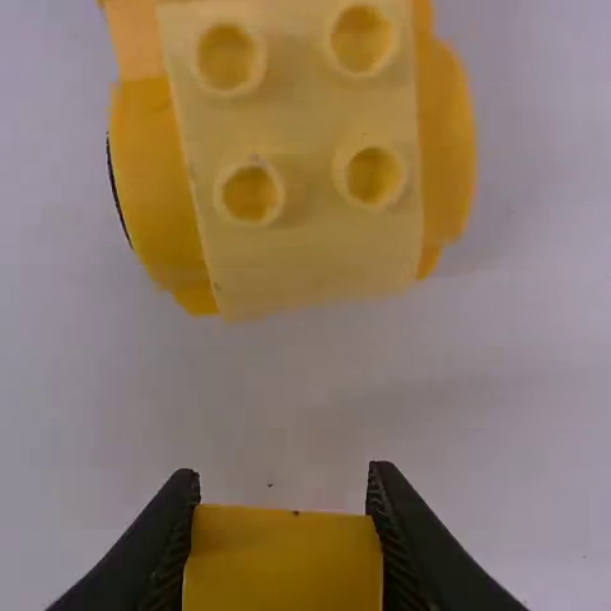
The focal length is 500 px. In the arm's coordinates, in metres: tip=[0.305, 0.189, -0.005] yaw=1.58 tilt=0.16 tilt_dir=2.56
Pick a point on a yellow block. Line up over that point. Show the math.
Yellow block: pixel (283, 563)
Where the gripper would land: (290, 494)
Offset right in the image ~ -0.002 m
Offset up in the image ~ -0.002 m
Image right, in the arm's axes = (cos(yaw), sin(yaw)) = (cos(1.58), sin(1.58)) = (-0.009, 1.000)
Image up, in the arm's axes = (-sin(yaw), cos(yaw)) = (-1.000, -0.009)
Move = offset right * image right + offset up * image up = -0.002 * (-0.009, 1.000) + (-0.002) * (-1.000, -0.009) = (0.002, -0.002) m
Target = tip + move = (0.305, 0.189) + (0.002, -0.002) = (0.307, 0.187) m
Length of the move = sqrt(0.002**2 + (-0.002)**2) = 0.003 m
Lined up to begin with (within 0.02 m)? 0.003 < 0.02, so yes
